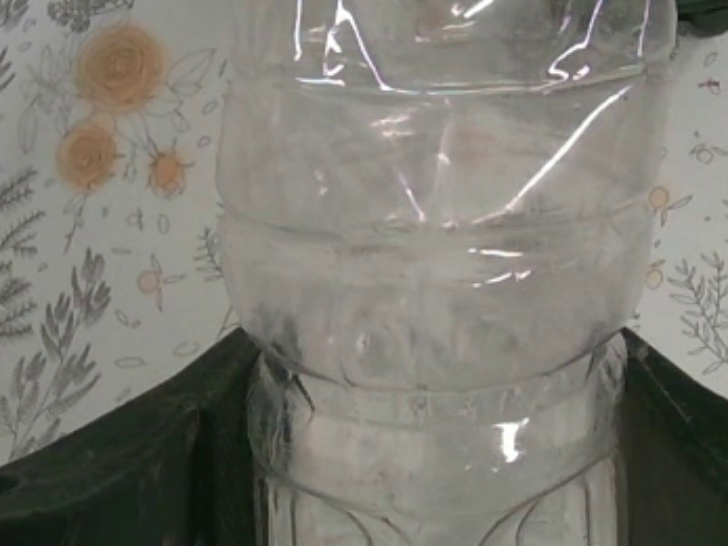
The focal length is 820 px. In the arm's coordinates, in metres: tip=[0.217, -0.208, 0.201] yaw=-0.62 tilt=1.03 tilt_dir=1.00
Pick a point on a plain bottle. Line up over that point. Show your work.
Plain bottle: at (443, 253)
Spot straight below the gripper: (441, 334)
Error right in the picture ≈ 0.006 m
Error up in the picture ≈ 0.008 m
Picture right, in the arm's axes = (cos(yaw), sin(yaw)) = (cos(-0.62), sin(-0.62)) = (0.814, -0.581)
Picture up, in the arm's axes = (-sin(yaw), cos(yaw)) = (0.581, 0.814)
Move = error right × picture right + error up × picture up = 0.006 × (0.814, -0.581) + 0.008 × (0.581, 0.814) = (0.010, 0.003) m
Target = tip + move = (0.217, -0.208) + (0.010, 0.003) = (0.227, -0.205) m
Length of the move = √(0.010² + 0.003²) = 0.010 m
Lined up before moving (within 0.02 m)? 0.010 < 0.02, so yes
